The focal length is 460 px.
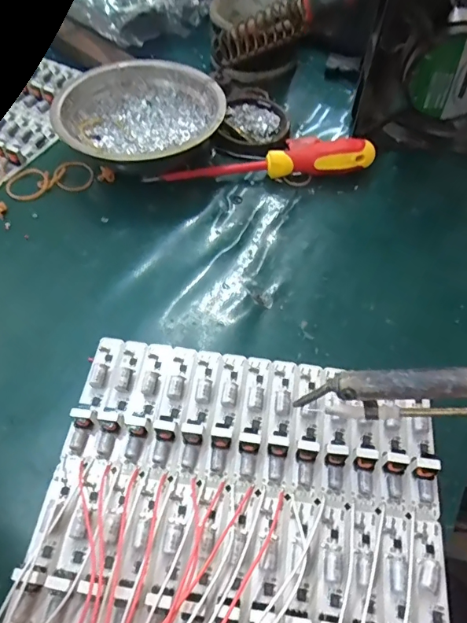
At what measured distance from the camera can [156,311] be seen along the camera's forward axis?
11.56 inches

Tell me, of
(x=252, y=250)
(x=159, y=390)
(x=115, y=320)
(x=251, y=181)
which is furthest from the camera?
(x=251, y=181)

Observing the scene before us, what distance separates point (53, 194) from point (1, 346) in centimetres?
13.3

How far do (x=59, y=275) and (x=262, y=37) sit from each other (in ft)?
0.82

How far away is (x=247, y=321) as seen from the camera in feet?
0.95

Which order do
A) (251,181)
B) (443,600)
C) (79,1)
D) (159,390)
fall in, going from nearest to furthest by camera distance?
(443,600) < (159,390) < (251,181) < (79,1)

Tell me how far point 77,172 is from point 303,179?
0.585 feet

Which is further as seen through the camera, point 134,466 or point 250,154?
point 250,154

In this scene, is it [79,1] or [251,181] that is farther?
[79,1]

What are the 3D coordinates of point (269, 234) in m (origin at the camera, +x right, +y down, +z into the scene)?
(0.026, -0.055, 0.331)

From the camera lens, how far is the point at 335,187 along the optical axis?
35.9 centimetres

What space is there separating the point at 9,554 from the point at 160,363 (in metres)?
0.12

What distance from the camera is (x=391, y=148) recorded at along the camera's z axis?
38.4 cm

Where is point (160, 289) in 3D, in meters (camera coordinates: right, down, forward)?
(-0.048, -0.014, 0.303)

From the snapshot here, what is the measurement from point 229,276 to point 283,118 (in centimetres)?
17.9

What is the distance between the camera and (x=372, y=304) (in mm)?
299

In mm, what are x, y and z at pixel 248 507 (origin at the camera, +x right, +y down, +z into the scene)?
(8, 98, 229)

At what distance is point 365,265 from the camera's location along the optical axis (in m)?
0.31

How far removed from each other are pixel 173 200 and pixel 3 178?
133 millimetres

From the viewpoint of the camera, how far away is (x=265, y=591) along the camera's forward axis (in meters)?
0.21

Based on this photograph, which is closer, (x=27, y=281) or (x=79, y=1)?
(x=27, y=281)

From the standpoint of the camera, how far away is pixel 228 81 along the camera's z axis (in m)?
0.41

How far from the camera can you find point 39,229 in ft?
1.08
